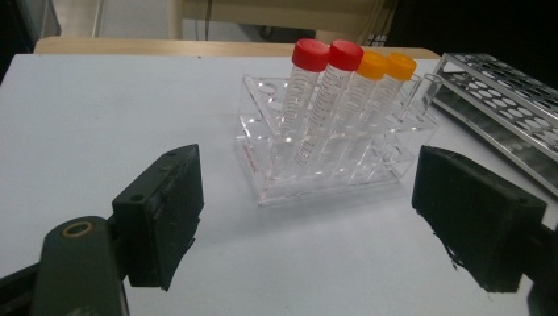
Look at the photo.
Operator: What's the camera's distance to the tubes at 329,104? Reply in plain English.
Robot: I'd say 19.3 cm.
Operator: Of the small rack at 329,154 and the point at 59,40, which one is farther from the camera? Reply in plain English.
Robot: The point at 59,40 is farther.
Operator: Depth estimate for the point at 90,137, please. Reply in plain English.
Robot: Close to 24.9 cm.
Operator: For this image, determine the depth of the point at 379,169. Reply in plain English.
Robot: About 26.6 cm.
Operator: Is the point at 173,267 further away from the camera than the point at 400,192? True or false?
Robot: False.
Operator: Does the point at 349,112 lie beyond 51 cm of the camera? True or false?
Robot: False.
